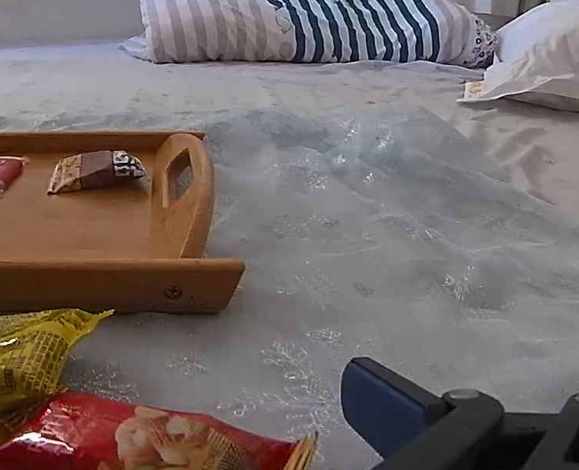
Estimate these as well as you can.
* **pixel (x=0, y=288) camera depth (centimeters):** 22.6
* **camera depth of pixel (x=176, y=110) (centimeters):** 67.9
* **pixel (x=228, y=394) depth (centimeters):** 20.0
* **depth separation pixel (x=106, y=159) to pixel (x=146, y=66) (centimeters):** 68.3
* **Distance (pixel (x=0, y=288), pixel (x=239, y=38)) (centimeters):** 101.5
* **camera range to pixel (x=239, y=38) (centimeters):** 114.5
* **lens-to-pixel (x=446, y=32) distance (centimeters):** 129.4
